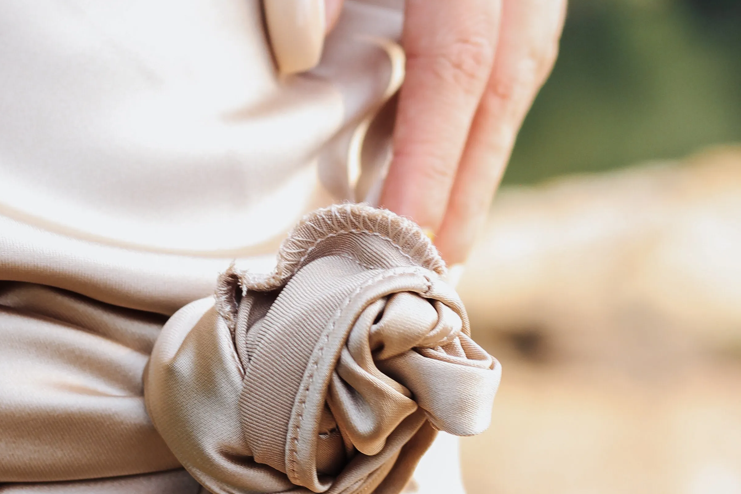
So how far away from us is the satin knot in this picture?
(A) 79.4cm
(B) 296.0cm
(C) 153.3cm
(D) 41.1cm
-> D
